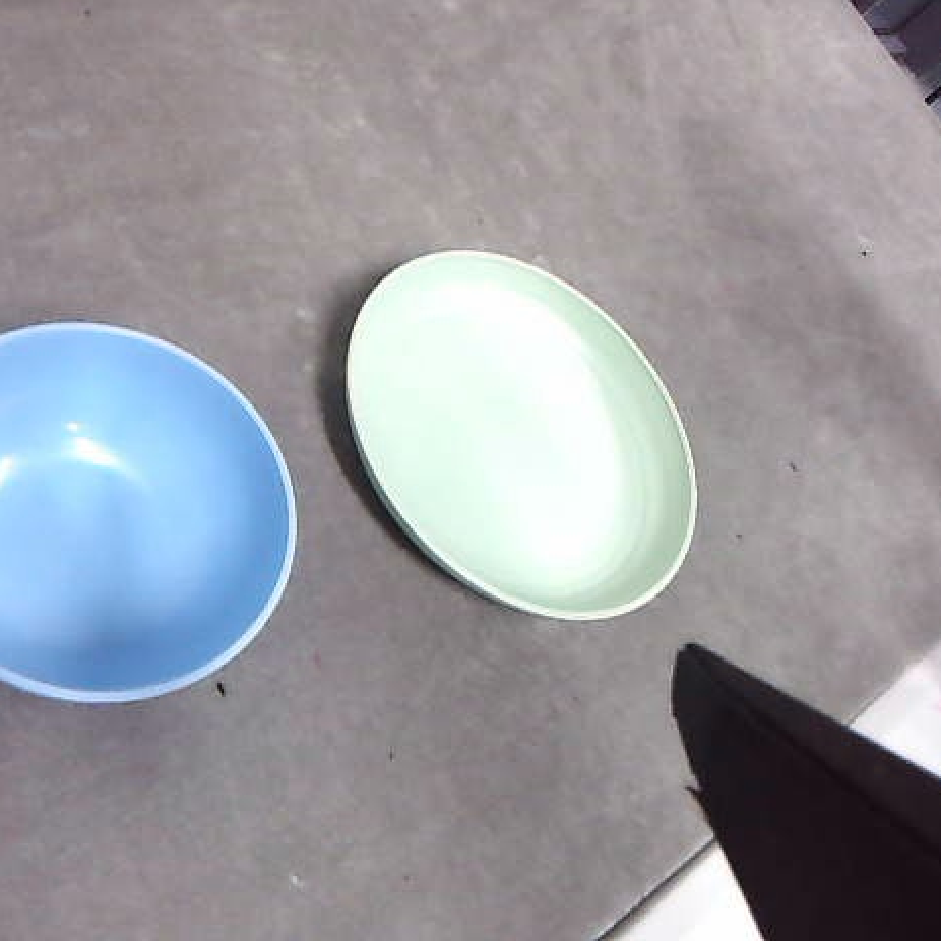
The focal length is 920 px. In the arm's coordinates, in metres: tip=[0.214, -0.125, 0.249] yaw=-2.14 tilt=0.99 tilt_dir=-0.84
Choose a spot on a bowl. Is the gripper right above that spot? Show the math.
Bowl: pixel (88, 498)
Spot straight below the gripper: (83, 904)
Gap right in the image ≈ -0.021 m
Gap up in the image ≈ 0.137 m
Image right, in the arm's axes = (cos(yaw), sin(yaw)) = (cos(-2.14), sin(-2.14)) = (-0.539, -0.842)
Image up, in the arm's axes = (-sin(yaw), cos(yaw)) = (0.842, -0.539)
Move = gap right × image right + gap up × image up = -0.021 × (-0.539, -0.842) + 0.137 × (0.842, -0.539) = (0.127, -0.056) m
Goal = tip + move = (0.214, -0.125) + (0.127, -0.056) = (0.341, -0.181) m
Length of the move = √(0.127² + (-0.056)²) = 0.139 m
Lined up (within 0.02 m)? 0.139 ≥ 0.02, so no
